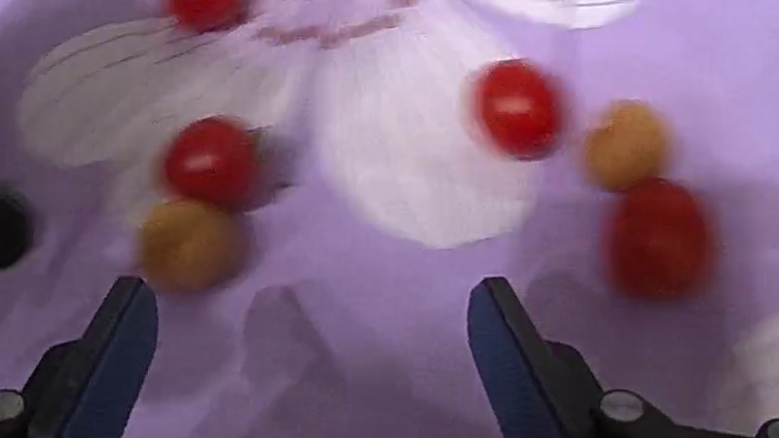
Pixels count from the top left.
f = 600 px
Distance of the red tomato seen at [212, 161] from the lens? In meters, please. Just the number.
0.159
Set the gripper width for the red tomato seen at [212, 161]: how wide is it? In meters, please. Just the number.
0.027
